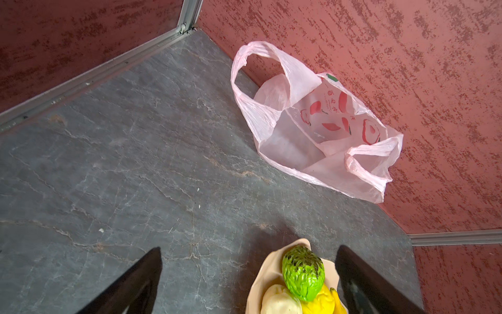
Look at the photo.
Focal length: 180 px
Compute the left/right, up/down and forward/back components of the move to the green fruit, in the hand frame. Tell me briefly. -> Roughly 9.0cm to the right, 19.0cm down and 12.1cm forward.
